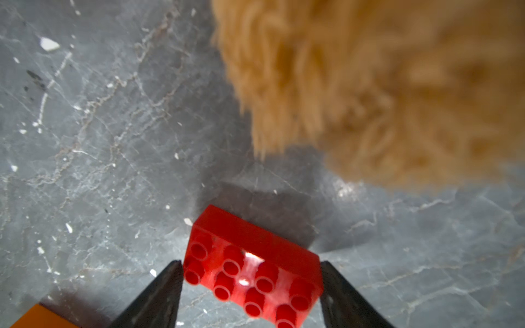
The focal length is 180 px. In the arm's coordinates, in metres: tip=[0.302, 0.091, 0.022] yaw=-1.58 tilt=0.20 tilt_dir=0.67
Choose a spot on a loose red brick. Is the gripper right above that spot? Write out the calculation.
Loose red brick: pixel (255, 241)
Where the gripper would land: (254, 269)
Offset right in the image ~ 0.000 m
Offset up in the image ~ 0.015 m
Image right, in the arm's axes = (cos(yaw), sin(yaw)) = (cos(-1.58), sin(-1.58)) = (-0.009, -1.000)
Image up, in the arm's axes = (-sin(yaw), cos(yaw)) = (1.000, -0.009)
Move = offset right * image right + offset up * image up = 0.000 * (-0.009, -1.000) + 0.015 * (1.000, -0.009) = (0.015, 0.000) m
Target = tip + move = (0.302, 0.091) + (0.015, 0.000) = (0.317, 0.091) m
Distance to move = sqrt(0.015**2 + 0.000**2) = 0.015 m
Lined up (within 0.02 m)? 0.015 < 0.02, so yes
